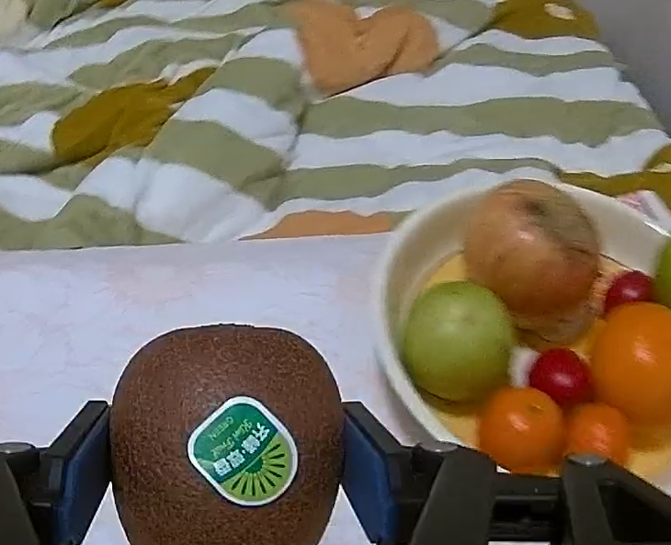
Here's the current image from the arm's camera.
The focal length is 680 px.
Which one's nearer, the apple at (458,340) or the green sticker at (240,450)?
the green sticker
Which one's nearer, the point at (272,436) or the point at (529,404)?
the point at (272,436)
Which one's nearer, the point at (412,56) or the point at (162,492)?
the point at (162,492)
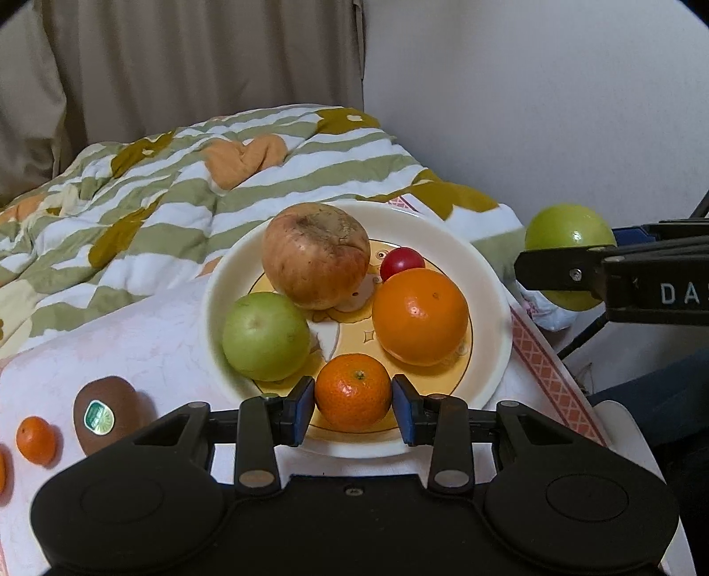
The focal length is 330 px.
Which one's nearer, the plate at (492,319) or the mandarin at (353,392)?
the mandarin
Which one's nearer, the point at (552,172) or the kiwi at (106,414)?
the kiwi at (106,414)
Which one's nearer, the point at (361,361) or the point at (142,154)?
the point at (361,361)
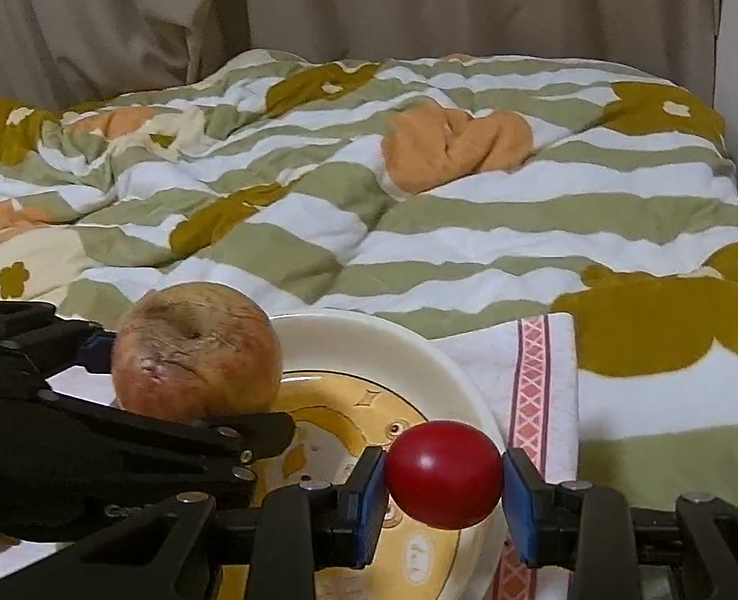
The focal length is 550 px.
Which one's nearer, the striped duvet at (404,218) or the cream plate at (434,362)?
the cream plate
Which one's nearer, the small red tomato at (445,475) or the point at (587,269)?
the small red tomato at (445,475)
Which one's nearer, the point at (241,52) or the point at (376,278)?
the point at (376,278)
